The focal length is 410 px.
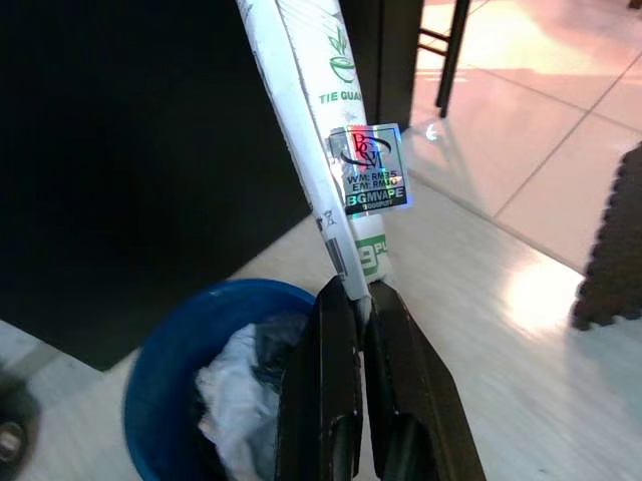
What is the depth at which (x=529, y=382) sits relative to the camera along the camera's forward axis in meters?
0.745

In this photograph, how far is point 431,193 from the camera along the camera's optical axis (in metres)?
1.004

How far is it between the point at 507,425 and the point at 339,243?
771 mm

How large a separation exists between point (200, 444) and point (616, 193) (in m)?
1.005

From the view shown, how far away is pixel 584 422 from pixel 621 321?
0.740ft

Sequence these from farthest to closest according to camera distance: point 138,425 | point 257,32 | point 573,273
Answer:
point 573,273 → point 138,425 → point 257,32

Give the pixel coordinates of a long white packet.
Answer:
[326, 159]

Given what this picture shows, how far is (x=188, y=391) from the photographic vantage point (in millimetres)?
630

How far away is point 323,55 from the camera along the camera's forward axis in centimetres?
9.4

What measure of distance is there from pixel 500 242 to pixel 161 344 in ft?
2.394

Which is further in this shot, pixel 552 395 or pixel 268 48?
pixel 552 395

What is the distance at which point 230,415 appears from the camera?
1.929ft

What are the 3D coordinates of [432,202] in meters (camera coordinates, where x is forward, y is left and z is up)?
(0.989, -0.266, 0.077)

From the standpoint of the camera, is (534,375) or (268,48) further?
(534,375)

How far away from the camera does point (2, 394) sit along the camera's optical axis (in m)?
0.780

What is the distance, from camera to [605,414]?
2.330ft

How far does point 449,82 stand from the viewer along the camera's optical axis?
1.042 metres

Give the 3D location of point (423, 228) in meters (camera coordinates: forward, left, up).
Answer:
(0.948, -0.234, 0.013)
